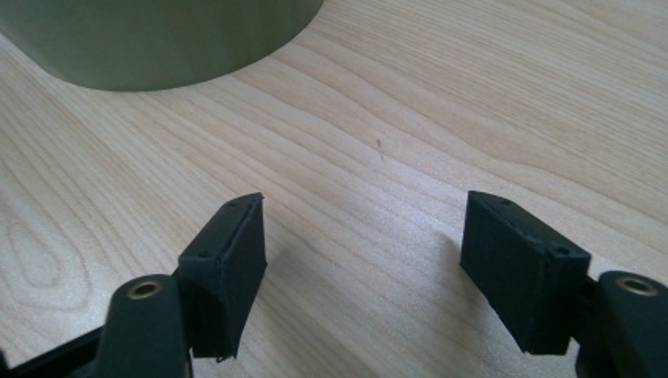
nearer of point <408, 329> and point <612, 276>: point <612, 276>
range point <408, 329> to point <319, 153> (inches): 2.7
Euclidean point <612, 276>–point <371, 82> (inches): 4.3
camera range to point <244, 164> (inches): 5.0
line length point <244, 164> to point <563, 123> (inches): 4.9
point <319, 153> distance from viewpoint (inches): 5.1
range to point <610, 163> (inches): 4.8
